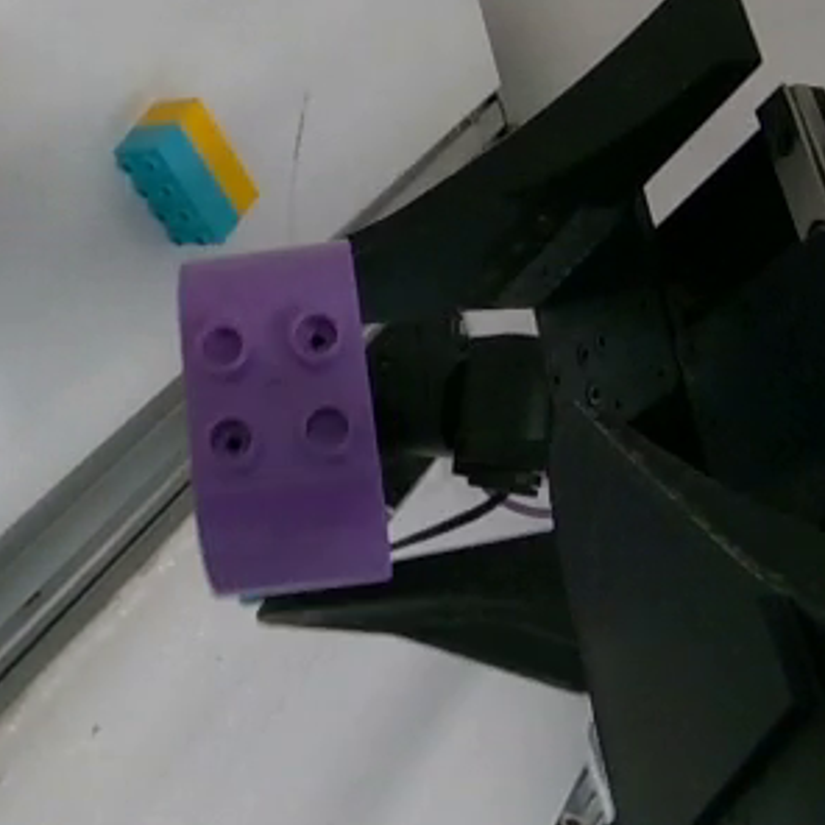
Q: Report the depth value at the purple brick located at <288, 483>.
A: 0.186m
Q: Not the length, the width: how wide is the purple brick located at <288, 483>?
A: 0.031m
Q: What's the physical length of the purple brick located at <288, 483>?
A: 0.058m
